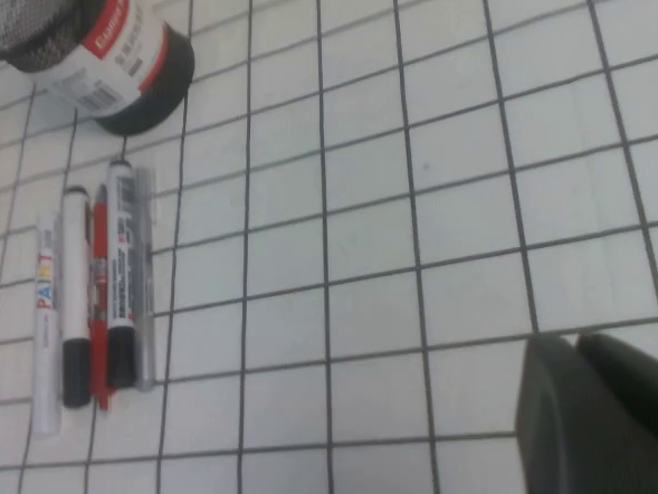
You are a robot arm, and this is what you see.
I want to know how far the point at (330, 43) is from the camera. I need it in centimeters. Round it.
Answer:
40 centimetres.
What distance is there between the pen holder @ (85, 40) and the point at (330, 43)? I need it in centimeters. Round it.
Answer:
14 centimetres.
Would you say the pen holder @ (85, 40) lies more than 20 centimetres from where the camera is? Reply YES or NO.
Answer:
YES.
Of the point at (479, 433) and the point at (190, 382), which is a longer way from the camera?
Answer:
The point at (190, 382).
